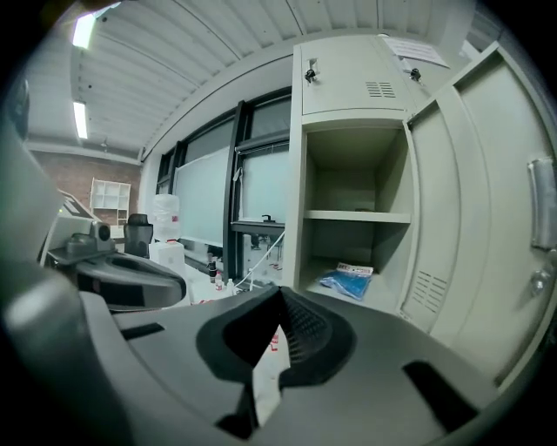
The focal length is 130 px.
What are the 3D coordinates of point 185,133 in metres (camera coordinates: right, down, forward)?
(-1.778, -1.665, 1.861)

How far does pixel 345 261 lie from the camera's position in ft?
1.935

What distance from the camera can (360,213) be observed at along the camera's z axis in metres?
0.283

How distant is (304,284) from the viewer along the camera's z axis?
1.180 feet

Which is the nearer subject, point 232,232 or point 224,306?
point 224,306

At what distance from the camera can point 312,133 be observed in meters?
0.312

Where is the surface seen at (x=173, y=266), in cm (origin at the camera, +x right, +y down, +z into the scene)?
(-103.1, 42.3, 102.4)

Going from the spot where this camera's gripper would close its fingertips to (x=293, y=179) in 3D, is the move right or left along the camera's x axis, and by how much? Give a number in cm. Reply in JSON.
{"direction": "right", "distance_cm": 3.6}

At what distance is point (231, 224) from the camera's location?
1.334 meters

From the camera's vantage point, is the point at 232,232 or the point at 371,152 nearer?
the point at 371,152

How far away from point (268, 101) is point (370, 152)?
161.1cm

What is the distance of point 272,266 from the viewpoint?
4.645 ft

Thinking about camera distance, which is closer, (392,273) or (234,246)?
(392,273)

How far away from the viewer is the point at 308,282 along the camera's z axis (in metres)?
0.371

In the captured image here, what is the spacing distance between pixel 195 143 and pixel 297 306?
2.790 meters

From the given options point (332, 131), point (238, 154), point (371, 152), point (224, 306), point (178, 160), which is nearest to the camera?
point (224, 306)

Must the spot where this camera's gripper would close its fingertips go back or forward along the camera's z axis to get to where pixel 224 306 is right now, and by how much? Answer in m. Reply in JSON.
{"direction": "back", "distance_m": 0.042}

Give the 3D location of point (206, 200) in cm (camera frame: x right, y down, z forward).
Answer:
(-97.5, -29.0, 158.2)

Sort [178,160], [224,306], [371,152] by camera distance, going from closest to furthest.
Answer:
[224,306] < [371,152] < [178,160]

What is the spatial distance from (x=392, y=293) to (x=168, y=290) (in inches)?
18.52

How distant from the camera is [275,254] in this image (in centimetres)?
140.1

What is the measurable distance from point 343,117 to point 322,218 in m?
0.250

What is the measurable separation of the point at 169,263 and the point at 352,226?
149.4 centimetres

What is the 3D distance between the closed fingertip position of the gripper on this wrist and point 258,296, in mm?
24

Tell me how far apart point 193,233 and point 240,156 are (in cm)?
129.5

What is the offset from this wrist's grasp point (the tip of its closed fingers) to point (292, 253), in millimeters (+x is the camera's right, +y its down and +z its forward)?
(34, 17, 187)

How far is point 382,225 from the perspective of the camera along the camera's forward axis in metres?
0.445
